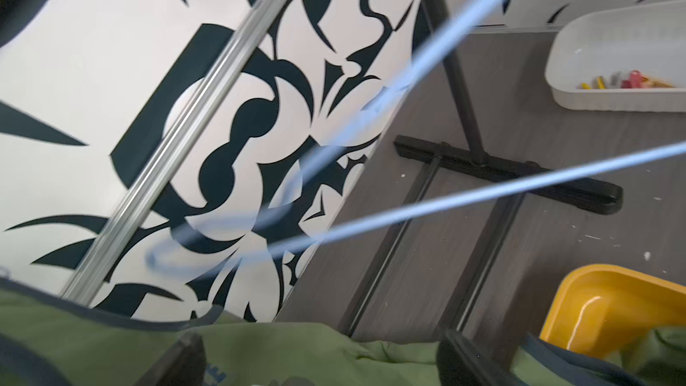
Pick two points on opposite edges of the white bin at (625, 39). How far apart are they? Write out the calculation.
Real span ≈ 17.7 cm
Edges: (637, 5), (637, 110)
Span in pixels = 110 − 5 = 105 px
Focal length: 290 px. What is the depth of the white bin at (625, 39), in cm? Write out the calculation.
Depth = focal length × real span ÷ span in pixels = 290 × 17.7 ÷ 105 = 48.9 cm
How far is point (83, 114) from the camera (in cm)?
38.1
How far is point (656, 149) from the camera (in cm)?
44.2
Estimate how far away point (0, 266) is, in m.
0.367
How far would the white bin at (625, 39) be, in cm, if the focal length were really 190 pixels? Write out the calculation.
Depth = focal length × real span ÷ span in pixels = 190 × 17.7 ÷ 105 = 32.0 cm
